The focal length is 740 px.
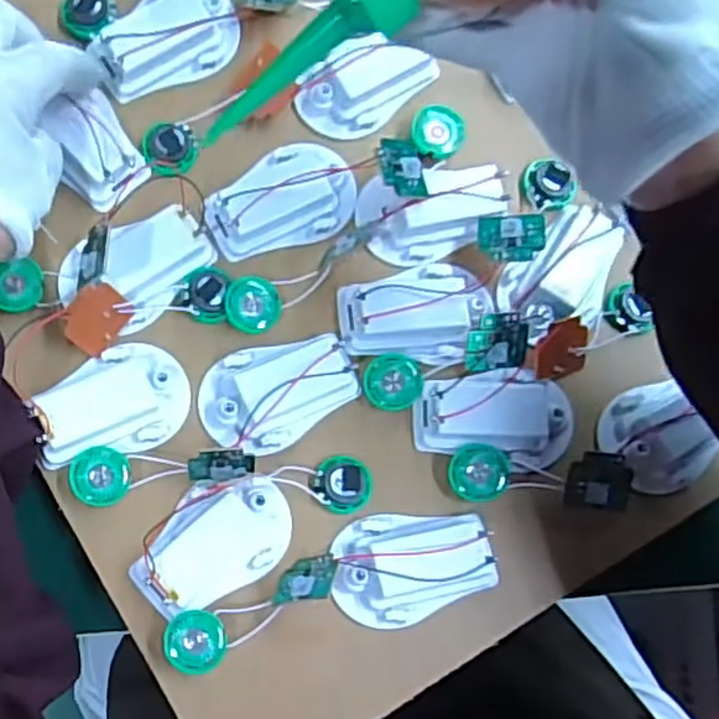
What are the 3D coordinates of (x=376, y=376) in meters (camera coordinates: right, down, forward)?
(0.007, 0.011, 0.384)

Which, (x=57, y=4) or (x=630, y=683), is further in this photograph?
(x=630, y=683)

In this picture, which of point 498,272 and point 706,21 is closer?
point 706,21

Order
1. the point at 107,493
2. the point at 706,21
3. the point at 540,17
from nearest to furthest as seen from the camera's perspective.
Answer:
the point at 706,21
the point at 540,17
the point at 107,493

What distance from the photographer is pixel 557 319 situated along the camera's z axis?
41.4 centimetres

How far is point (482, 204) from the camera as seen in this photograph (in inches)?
16.29

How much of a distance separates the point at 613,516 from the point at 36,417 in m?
0.286

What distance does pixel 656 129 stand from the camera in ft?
0.873

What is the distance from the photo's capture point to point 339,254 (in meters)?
0.384

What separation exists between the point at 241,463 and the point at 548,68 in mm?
194

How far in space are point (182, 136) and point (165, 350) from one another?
114 millimetres

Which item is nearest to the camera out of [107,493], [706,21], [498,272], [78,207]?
[706,21]

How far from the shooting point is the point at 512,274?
0.422 metres

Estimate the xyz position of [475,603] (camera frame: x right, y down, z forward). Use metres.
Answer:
(0.056, 0.121, 0.365)

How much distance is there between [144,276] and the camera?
36.2 cm

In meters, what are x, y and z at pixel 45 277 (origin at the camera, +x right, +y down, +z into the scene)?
(-0.157, -0.041, 0.358)

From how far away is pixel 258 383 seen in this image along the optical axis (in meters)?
0.357

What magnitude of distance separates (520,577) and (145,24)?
336 millimetres

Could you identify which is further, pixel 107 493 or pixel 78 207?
pixel 78 207

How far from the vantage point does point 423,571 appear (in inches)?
13.69

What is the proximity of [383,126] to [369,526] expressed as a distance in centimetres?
21.6

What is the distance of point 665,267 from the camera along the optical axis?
1.004 feet

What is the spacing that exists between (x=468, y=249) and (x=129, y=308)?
181 millimetres
